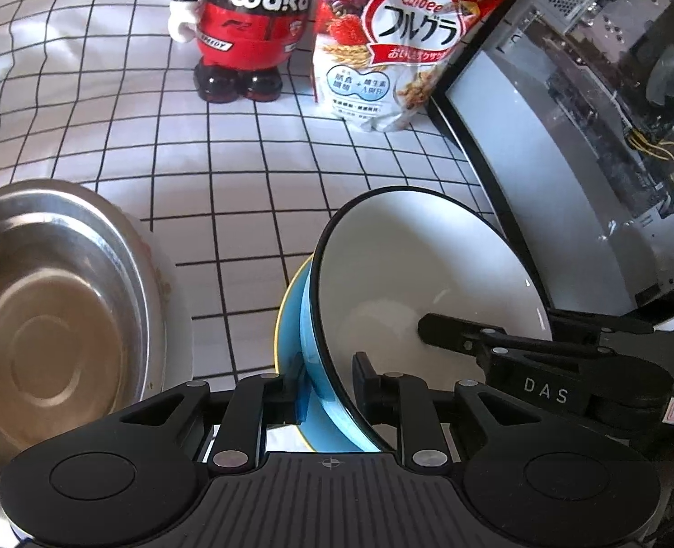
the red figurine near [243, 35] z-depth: 0.212 m
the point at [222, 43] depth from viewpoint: 0.218 m
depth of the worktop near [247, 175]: 0.265 m
